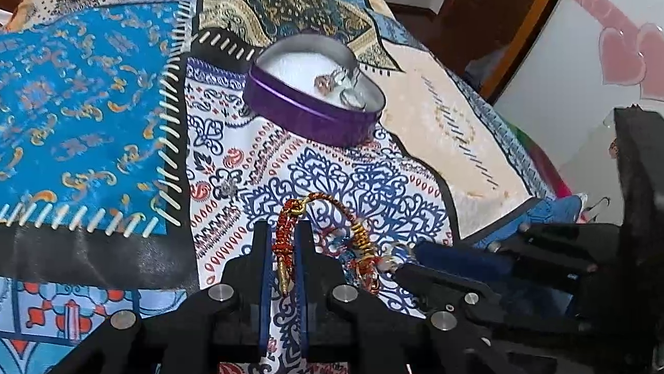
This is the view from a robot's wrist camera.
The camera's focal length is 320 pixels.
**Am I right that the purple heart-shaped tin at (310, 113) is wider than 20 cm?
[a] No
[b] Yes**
a

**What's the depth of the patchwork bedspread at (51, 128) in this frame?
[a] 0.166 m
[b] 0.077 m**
a

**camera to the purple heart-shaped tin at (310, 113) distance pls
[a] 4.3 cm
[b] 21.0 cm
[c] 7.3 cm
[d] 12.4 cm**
b

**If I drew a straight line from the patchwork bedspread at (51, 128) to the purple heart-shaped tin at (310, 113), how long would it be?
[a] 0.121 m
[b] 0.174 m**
b

